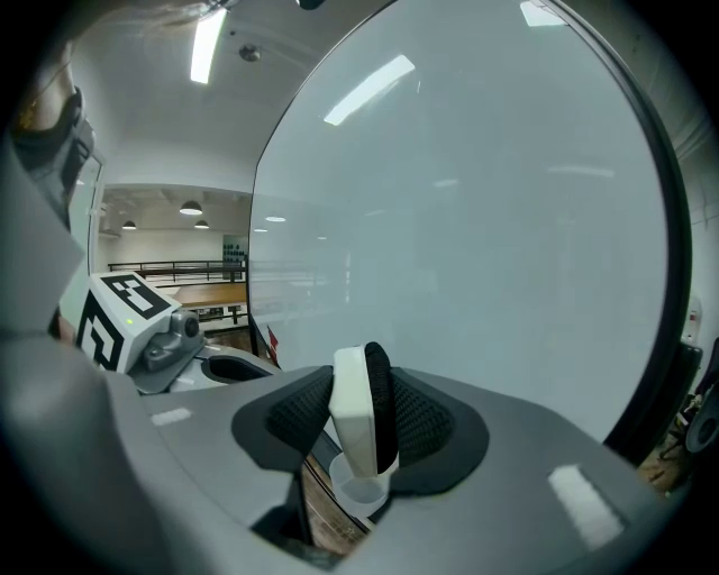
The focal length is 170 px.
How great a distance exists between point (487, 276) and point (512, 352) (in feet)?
0.16

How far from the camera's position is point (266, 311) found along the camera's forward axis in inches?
20.90

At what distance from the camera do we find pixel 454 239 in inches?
4.13

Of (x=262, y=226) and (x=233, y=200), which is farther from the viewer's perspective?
(x=233, y=200)

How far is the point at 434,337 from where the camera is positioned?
0.395ft

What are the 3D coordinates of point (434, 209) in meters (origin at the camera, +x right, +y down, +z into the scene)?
(0.053, -0.056, 0.113)

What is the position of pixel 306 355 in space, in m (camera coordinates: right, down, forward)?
(-0.107, 0.134, 0.303)

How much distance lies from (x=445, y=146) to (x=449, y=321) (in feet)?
0.43

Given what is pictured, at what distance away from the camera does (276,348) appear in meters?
0.47

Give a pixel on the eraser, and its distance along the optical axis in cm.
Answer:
(348, 432), 8.5 cm

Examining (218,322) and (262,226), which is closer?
(262,226)

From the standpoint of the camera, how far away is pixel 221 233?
3.94 m

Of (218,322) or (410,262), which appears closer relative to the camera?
(410,262)

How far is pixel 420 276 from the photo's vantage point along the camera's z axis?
127 millimetres

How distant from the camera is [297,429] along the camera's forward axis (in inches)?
2.74

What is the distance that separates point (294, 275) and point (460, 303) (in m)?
0.29

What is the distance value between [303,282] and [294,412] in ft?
0.79

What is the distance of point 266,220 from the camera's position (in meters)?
0.50
